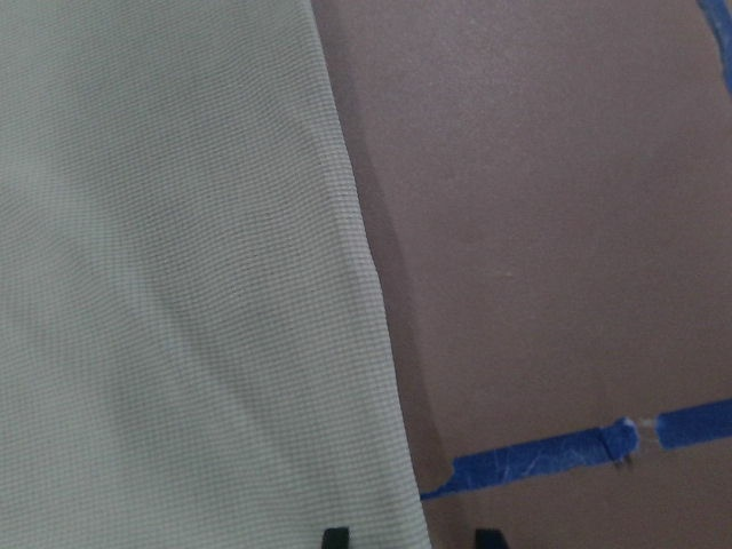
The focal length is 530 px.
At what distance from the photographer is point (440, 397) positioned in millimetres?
162

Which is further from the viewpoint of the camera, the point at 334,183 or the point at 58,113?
the point at 58,113

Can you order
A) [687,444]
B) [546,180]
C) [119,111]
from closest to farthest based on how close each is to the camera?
[687,444]
[546,180]
[119,111]

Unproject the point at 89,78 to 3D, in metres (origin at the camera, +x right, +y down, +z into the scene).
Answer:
(-0.110, -0.077, 0.210)

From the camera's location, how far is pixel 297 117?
0.614ft

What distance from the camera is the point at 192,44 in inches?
8.05

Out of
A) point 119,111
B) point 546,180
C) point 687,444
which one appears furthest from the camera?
point 119,111

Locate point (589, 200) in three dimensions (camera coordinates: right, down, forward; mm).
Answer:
(70, -23, 167)

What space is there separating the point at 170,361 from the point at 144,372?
11 millimetres

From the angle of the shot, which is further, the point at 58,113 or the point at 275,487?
the point at 58,113

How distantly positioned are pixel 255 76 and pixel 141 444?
0.442 feet

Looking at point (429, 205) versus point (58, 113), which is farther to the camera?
point (58, 113)

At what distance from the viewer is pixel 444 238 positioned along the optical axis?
172 millimetres

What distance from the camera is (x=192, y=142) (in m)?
0.195

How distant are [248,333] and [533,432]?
0.306 ft

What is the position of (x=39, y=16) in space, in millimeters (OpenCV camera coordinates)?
(-137, -107, 219)

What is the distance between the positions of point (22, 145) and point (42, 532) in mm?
142

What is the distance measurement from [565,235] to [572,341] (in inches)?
1.31

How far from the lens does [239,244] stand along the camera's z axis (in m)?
0.181

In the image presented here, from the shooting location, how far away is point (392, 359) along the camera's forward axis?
0.165m

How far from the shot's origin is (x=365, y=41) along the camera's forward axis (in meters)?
0.192

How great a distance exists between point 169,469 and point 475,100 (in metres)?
0.158

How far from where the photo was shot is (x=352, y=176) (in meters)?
0.176
